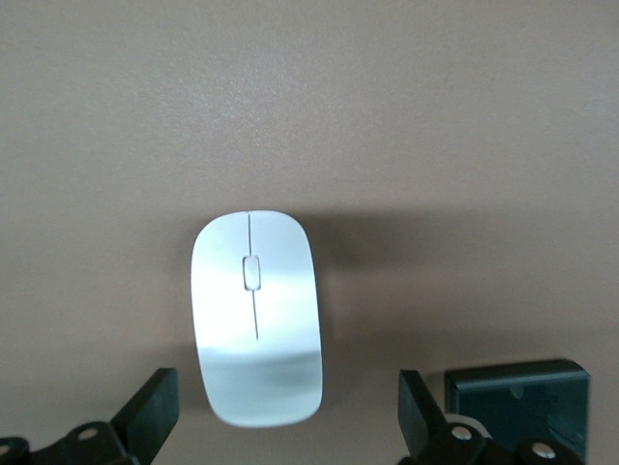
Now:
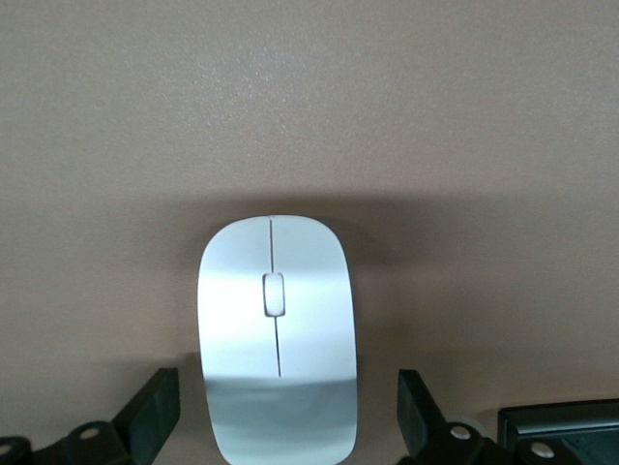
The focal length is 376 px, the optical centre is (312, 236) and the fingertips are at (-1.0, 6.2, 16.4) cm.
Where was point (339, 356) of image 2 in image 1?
[305, 327]
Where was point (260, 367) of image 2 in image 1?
[243, 337]
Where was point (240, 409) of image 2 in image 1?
[228, 370]
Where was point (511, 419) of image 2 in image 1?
[453, 379]
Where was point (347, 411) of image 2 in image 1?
[314, 376]
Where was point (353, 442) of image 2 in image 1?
[319, 401]
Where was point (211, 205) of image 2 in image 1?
[201, 205]
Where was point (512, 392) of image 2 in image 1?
[454, 357]
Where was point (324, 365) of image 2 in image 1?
[294, 335]
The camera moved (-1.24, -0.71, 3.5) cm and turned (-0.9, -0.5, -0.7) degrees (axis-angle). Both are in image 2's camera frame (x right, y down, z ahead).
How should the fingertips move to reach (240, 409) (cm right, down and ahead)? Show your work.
Match in image 1: (228, 370)
Lens distortion: small
Without the rotation = (228, 370) rotated by (0.9, 0.5, 0.7) degrees = (230, 362)
Shift in y = 362 − 409 = -47 px
Pixels from centre = 362 − 236 = 126 px
Depth = (focal length × move down − pixels from centre × move ahead) / shift = (376 × (-0.71) − 126 × 3.5) / (-47) = (-266.96 − 441) / (-47) = -707.96 / (-47) = 15.1 cm
Right of the camera = (x − centre x) × depth / focal length = (240 − 312) × 15.1 / 376 = -2.9 cm
Down from the camera = (y − centre y) × depth / focal length = (409 − 236) × 15.1 / 376 = 6.9 cm
From the fingertips = (right, down, depth) − fingertips = (-2.9, 6.9, 15.1) − (-1.0, 6.2, 16.4) = (-1.9, 0.7, -1.3) cm
Between the fingers? yes
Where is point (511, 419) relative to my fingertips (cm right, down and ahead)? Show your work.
Match in image 1: (453, 379)
Lens distortion: small
Without the rotation = (453, 379) rotated by (0.9, 0.5, 0.7) degrees = (454, 374)
Shift in x = 454 − 511 = -57 px
Pixels from centre = 454 − 312 = 142 px
Depth = (focal length × move right − pixels from centre × move ahead) / shift = (376 × (-1.24) − 142 × 3.5) / (-57) = (-466.24 − 497) / (-57) = -963.24 / (-57) = 16.9 cm
Right of the camera = (x − centre x) × depth / focal length = (511 − 312) × 16.9 / 376 = 8.9 cm
Down from the camera = (y − centre y) × depth / focal length = (419 − 236) × 16.9 / 376 = 8.2 cm
From the fingertips = (right, down, depth) − fingertips = (8.9, 8.2, 16.9) − (-1.0, 6.2, 16.4) = (9.9, 2.0, 0.5) cm
Between the fingers? no
